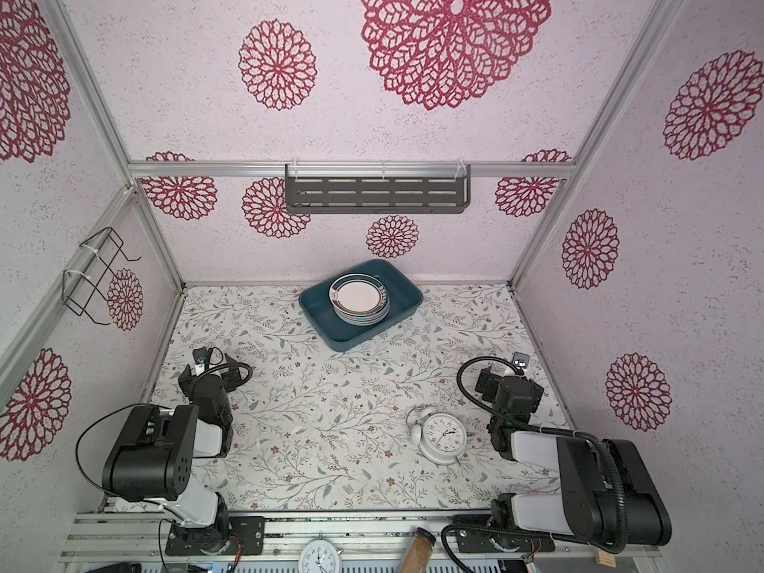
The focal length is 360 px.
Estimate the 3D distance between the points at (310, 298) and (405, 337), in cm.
32.2
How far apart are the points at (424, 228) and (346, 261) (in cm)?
27.6
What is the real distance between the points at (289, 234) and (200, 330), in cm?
41.4
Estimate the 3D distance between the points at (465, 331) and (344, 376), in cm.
42.0
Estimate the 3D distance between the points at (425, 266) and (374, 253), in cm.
19.7
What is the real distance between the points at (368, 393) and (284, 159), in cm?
67.2
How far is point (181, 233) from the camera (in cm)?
112.4
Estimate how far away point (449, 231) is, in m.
1.144
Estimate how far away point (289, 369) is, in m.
1.027
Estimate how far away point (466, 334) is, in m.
1.107
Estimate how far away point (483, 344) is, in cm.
108.6
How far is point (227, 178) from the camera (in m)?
0.993
